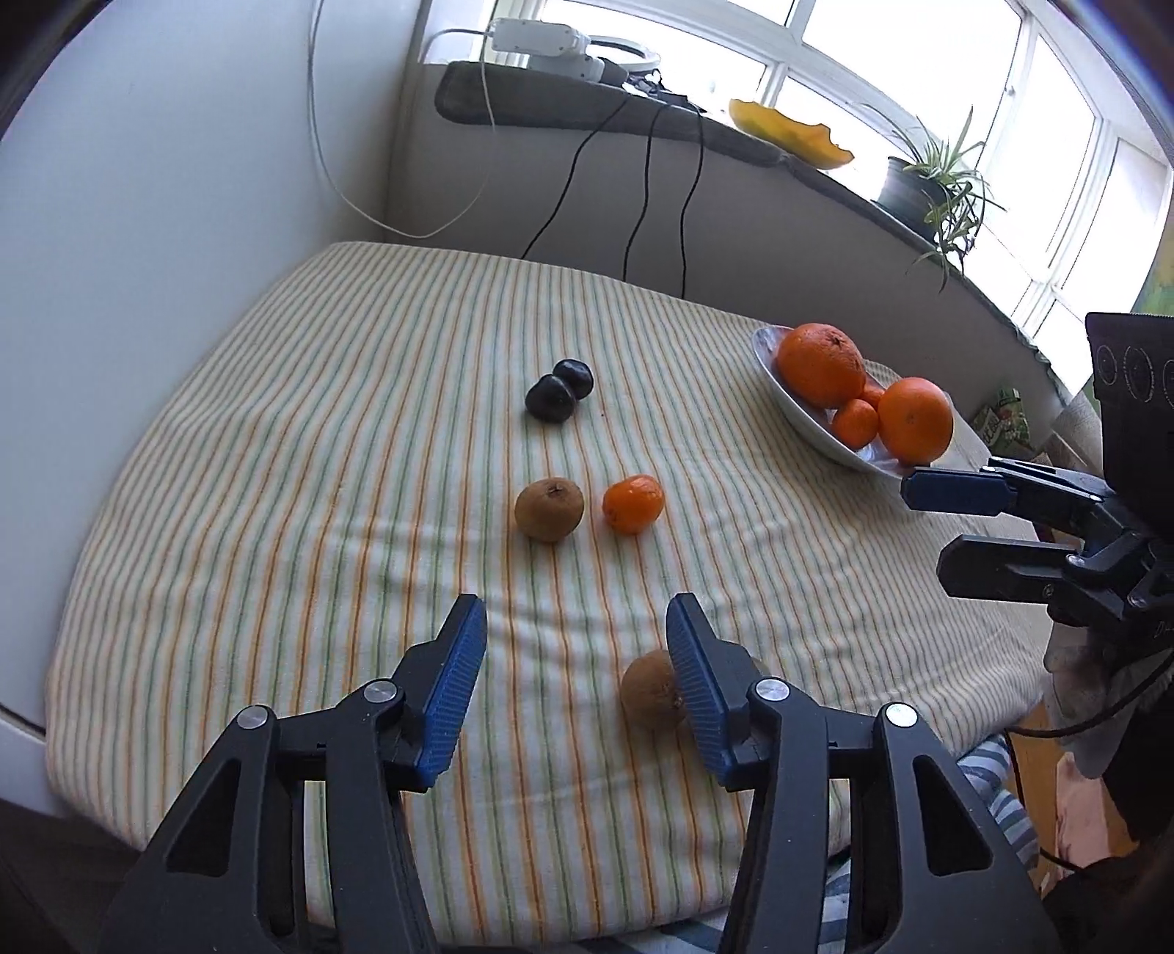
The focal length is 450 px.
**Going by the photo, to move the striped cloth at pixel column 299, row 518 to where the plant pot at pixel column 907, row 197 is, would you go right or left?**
right

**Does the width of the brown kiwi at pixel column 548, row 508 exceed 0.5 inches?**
yes

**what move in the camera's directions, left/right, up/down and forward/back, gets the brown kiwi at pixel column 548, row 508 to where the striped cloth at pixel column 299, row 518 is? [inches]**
4.0 inches to the left, 0.2 inches down and 0.6 inches back

